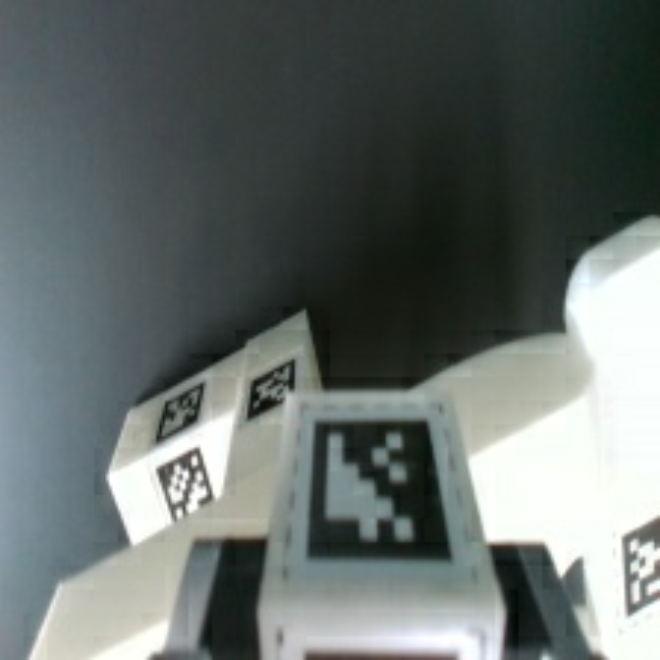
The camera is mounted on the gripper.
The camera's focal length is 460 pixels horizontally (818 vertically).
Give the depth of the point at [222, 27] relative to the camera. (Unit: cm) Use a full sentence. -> Measured from the camera, the point at [222, 27] is 19.2 cm away.
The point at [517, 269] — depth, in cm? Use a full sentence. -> In this image, the depth of the point at [517, 269] is roughly 22.3 cm.
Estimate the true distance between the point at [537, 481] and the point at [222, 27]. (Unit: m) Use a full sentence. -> A string stretched from the point at [537, 481] to the point at [222, 27] would measure 0.152 m.
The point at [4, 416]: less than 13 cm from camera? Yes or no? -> No.
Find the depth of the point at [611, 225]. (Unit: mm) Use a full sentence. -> The range from the camera to the point at [611, 225] is 221 mm.
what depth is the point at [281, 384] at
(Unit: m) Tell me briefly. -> The depth of the point at [281, 384] is 0.190 m.
